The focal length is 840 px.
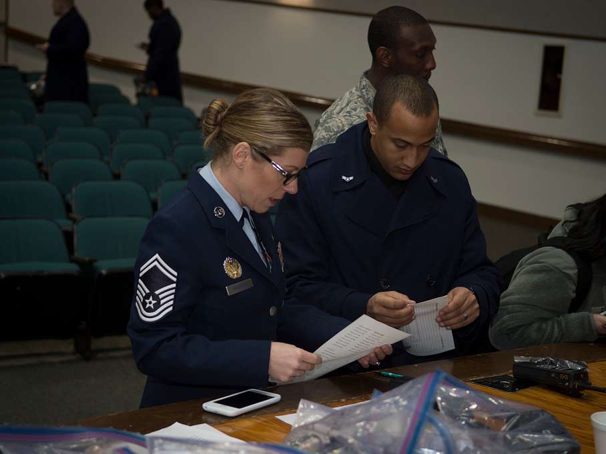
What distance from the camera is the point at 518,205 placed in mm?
9168

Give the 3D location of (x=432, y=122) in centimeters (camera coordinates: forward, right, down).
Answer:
(233, 36, -29)

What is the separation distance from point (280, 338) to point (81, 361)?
2.91 m

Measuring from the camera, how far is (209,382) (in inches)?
75.9

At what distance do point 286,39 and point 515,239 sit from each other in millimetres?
5051

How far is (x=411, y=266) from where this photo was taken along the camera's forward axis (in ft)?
8.10

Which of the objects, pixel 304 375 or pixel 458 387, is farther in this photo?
pixel 304 375

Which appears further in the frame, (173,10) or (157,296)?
(173,10)

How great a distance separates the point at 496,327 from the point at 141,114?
747 centimetres

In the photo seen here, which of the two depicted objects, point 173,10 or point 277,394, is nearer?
point 277,394

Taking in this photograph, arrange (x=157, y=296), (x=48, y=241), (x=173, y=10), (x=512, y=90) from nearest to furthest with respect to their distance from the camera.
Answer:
1. (x=157, y=296)
2. (x=48, y=241)
3. (x=512, y=90)
4. (x=173, y=10)

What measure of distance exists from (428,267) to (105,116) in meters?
6.90

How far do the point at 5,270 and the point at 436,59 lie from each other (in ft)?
20.9

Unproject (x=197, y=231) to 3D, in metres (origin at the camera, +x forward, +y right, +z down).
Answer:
(1.96, -0.24, 0.01)

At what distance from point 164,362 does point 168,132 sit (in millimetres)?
7236

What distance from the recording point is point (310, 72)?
11.5 meters

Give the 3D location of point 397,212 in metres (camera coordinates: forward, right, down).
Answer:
(2.44, 0.27, -0.04)

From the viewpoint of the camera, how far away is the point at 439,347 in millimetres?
2445

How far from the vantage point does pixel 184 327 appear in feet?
6.43

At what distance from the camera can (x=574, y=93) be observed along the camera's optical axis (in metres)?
8.57

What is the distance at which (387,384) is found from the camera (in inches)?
80.0

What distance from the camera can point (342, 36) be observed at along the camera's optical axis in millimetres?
10921

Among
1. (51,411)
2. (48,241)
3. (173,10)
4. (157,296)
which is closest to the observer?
(157,296)
